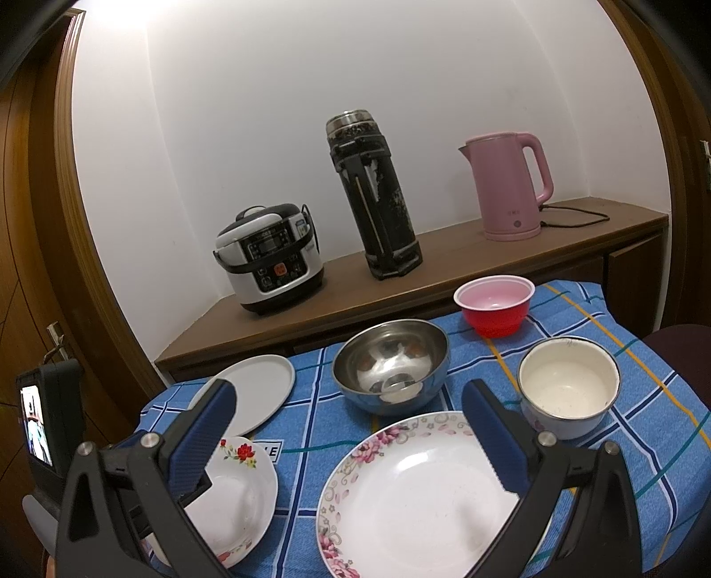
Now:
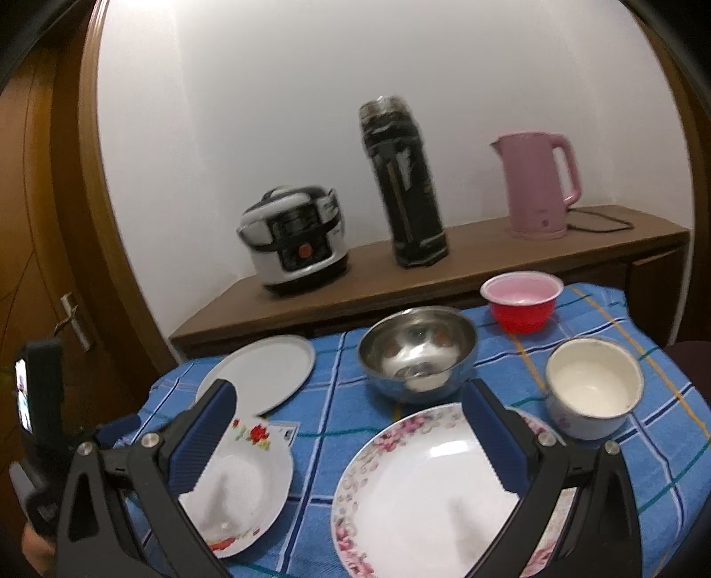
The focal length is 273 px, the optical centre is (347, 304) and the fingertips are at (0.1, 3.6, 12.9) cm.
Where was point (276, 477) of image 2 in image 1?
[264, 493]
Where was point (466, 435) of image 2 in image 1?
[442, 442]
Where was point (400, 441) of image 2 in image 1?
[377, 452]
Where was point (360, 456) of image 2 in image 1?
[340, 468]
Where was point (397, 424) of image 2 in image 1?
[374, 436]
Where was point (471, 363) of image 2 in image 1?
[444, 372]
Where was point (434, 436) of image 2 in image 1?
[411, 446]
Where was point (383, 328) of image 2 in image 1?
[357, 343]
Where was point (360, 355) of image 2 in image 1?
[335, 371]
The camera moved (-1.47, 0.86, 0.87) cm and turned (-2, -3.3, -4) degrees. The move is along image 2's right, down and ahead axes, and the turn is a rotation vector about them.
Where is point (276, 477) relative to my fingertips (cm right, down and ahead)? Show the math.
Match in image 1: (264, 493)
Lens distortion: too large to triangulate
Depth ≈ 19.7 cm
Right of the camera ≈ -6.2 cm
Down from the camera ≈ 15.2 cm
Offset = (right, down, depth) − fingertips = (-6.2, 15.2, 19.7) − (0.1, 3.6, 12.9) = (-6.3, 11.6, 6.8) cm
Between the fingers? no
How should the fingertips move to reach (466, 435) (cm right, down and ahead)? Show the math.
Match in image 1: (442, 442)
Lens distortion: too large to triangulate
Depth ≈ 19.7 cm
Right of the camera ≈ 10.1 cm
Down from the camera ≈ 11.2 cm
Offset = (right, down, depth) − fingertips = (10.1, 11.2, 19.7) − (0.1, 3.6, 12.9) = (10.0, 7.6, 6.8) cm
Between the fingers? no
